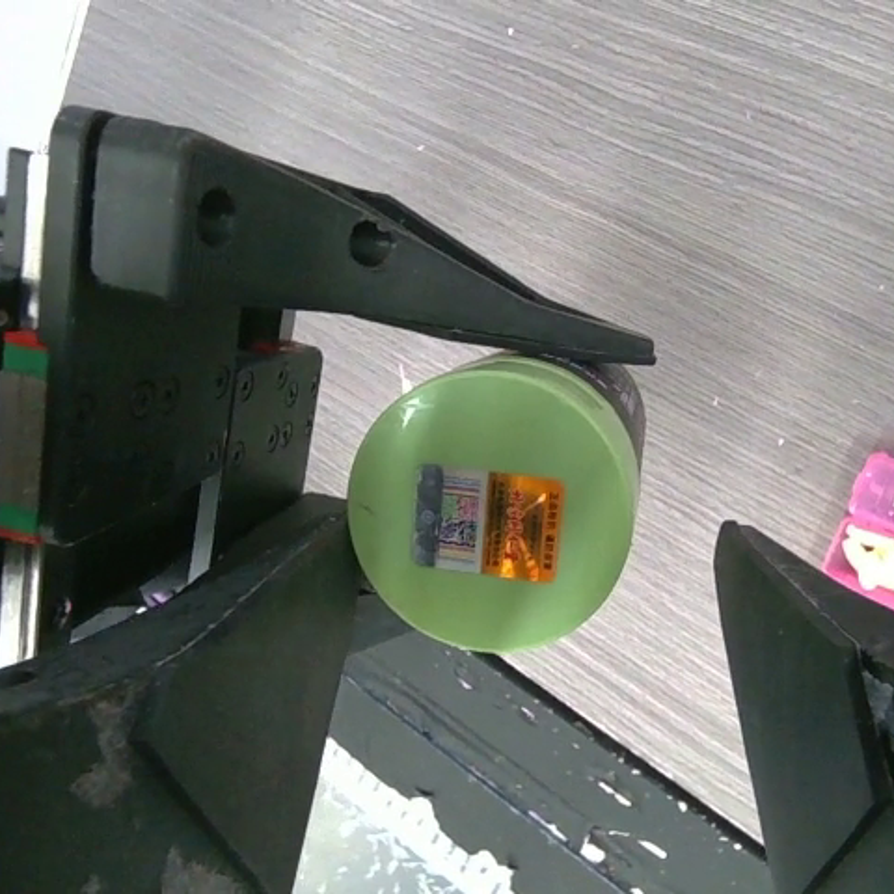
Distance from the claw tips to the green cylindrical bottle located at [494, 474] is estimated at 0.8 inches.
